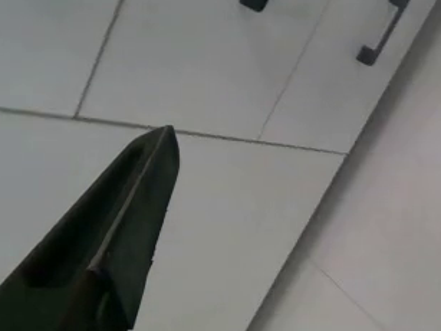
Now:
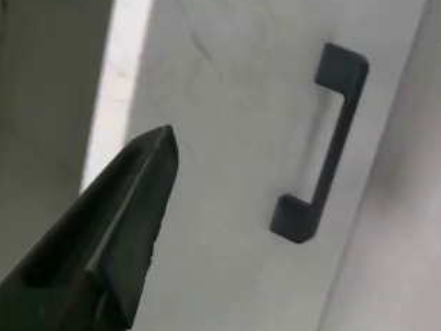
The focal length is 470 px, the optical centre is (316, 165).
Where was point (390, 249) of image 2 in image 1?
[399, 183]
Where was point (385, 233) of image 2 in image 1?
[399, 169]
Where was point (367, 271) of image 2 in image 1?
[375, 199]
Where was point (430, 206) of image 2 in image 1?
out of view
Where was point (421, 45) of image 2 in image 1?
out of view
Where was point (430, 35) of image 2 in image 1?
out of view
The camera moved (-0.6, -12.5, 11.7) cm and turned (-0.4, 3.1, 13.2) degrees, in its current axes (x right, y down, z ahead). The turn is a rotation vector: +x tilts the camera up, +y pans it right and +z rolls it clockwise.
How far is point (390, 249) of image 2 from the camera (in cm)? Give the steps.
Same point in image 1: (399, 183)
Lens distortion: small
With the camera's turn undone = (399, 183) rotated by (0.4, -3.1, -13.2) degrees = (375, 163)
Shift in y = 163 - 249 = -86 px
Pixels from centre = 163 - 165 = -2 px
Depth = (focal length * move down - pixels from centre * move ahead) / shift = (470 * (-12.5) - (-2) * 11.7) / (-86) = (-5875 - (-23.4)) / (-86) = -5851.6 / (-86) = 68.0 cm
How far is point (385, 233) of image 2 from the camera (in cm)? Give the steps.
Same point in image 1: (399, 169)
Lens distortion: small
With the camera's turn undone = (399, 169) rotated by (0.4, -3.1, -13.2) degrees = (372, 150)
Shift in y = 150 - 233 = -83 px
Pixels from centre = 150 - 165 = -15 px
Depth = (focal length * move down - pixels from centre * move ahead) / shift = (470 * (-12.5) - (-15) * 11.7) / (-83) = (-5875 - (-175.5)) / (-83) = -5699.5 / (-83) = 68.7 cm
